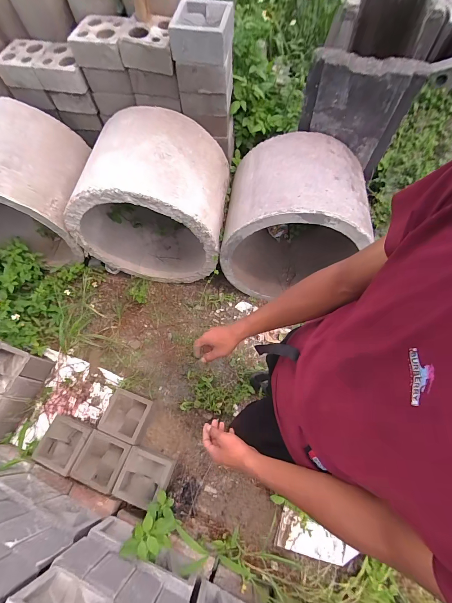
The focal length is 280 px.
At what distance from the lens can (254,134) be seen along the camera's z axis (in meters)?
1.50

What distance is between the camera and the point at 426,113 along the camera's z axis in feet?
4.96

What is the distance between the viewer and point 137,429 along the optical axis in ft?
4.10

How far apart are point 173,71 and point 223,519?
5.942 feet

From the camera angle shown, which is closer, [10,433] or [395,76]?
[395,76]

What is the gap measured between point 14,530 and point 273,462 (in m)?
0.93

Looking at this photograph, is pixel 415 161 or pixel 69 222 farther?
pixel 415 161

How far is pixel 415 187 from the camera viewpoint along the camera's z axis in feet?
1.10

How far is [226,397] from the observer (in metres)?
1.38

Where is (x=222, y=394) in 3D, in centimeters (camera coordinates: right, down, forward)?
(-1.8, 47.0, 138.7)

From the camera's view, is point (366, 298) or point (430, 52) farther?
point (430, 52)

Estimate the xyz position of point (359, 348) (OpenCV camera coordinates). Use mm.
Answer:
(155, 55, 320)

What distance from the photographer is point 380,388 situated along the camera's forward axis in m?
0.28

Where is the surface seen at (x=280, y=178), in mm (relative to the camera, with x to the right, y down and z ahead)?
(222, -505, 1145)

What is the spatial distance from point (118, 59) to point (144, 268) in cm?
90.0

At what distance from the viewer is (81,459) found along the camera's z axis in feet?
3.99

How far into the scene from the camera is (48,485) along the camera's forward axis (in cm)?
117.9

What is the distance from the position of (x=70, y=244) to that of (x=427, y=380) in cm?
153.7

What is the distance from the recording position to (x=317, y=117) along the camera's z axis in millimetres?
1208

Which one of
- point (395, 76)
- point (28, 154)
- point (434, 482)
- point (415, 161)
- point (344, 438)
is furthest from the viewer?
point (415, 161)

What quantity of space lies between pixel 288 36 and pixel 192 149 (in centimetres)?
114.4

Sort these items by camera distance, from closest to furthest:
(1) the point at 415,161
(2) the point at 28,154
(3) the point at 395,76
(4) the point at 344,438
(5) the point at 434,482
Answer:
(5) the point at 434,482 < (4) the point at 344,438 < (3) the point at 395,76 < (2) the point at 28,154 < (1) the point at 415,161

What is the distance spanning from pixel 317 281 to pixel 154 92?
3.682 ft
